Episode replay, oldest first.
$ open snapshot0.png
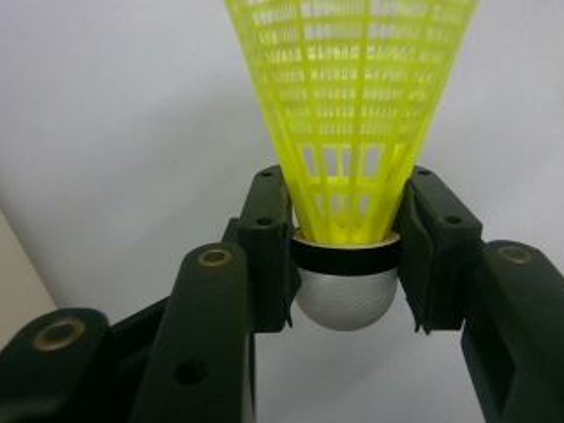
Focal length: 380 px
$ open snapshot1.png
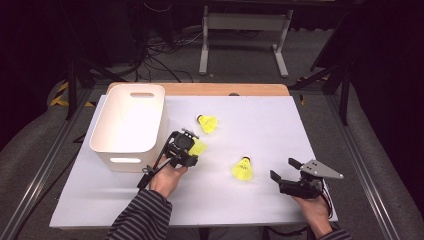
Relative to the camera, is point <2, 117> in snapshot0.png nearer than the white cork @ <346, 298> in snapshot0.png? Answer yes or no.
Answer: no
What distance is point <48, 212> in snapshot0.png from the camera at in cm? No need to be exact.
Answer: 16 centimeters or so.
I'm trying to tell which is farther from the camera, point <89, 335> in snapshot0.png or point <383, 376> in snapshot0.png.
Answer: Point <383, 376> in snapshot0.png sits farther back.
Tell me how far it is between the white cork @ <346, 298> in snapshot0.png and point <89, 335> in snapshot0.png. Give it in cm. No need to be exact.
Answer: Close to 5 centimeters.
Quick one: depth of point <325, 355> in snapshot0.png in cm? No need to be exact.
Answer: Close to 15 centimeters.
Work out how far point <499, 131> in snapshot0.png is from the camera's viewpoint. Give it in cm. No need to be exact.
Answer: It's 15 centimeters away.
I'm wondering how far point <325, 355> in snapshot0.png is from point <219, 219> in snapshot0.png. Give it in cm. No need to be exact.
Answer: It comes to 7 centimeters.
